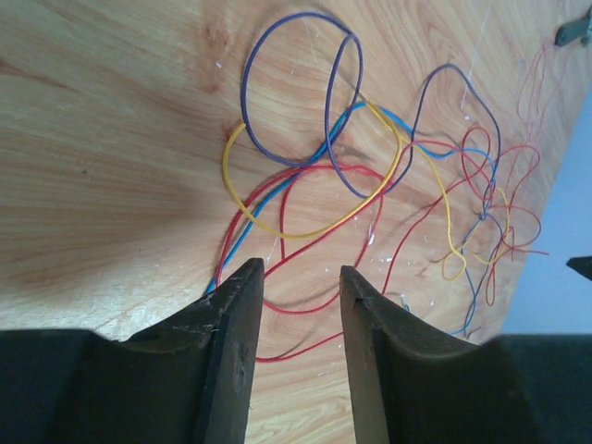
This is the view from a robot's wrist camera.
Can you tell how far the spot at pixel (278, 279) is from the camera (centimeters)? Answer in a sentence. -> The estimated depth of the spot at pixel (278, 279) from the camera is 20.5cm.
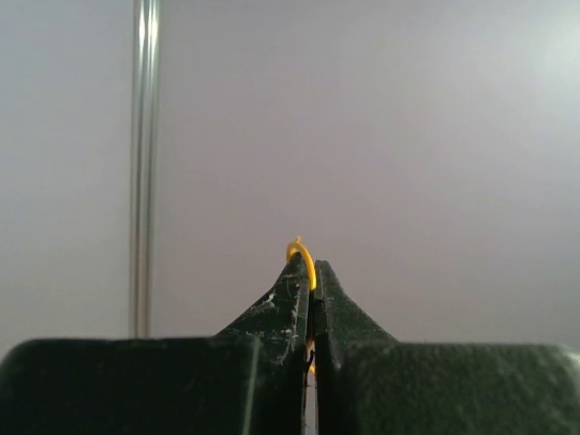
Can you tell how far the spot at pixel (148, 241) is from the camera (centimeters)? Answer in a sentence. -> The estimated depth of the spot at pixel (148, 241) from the camera is 88.7cm.
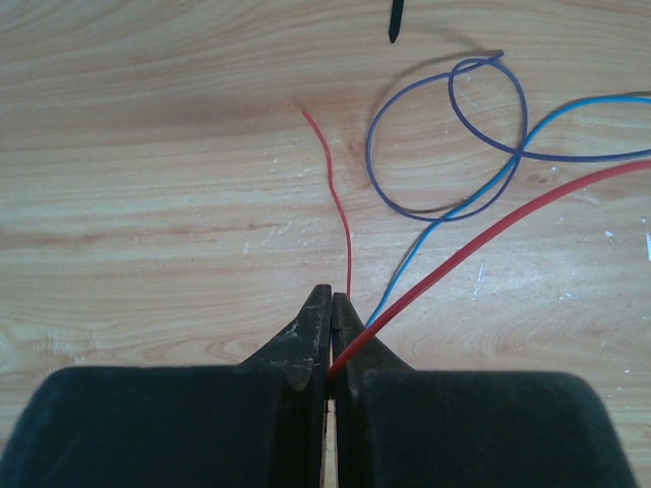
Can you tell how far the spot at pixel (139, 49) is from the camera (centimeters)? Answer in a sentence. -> The estimated depth of the spot at pixel (139, 49) from the camera is 17.8cm.
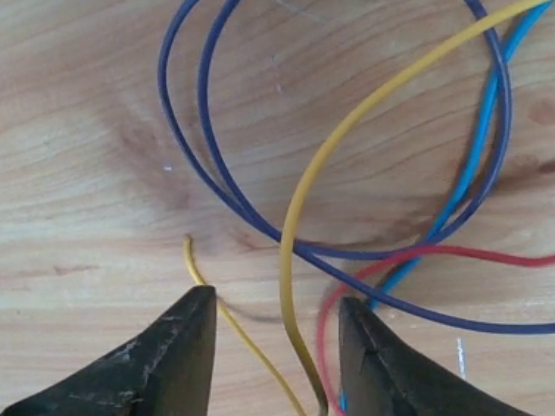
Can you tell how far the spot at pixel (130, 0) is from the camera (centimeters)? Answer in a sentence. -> The estimated depth of the spot at pixel (130, 0) from the camera is 12.4cm.
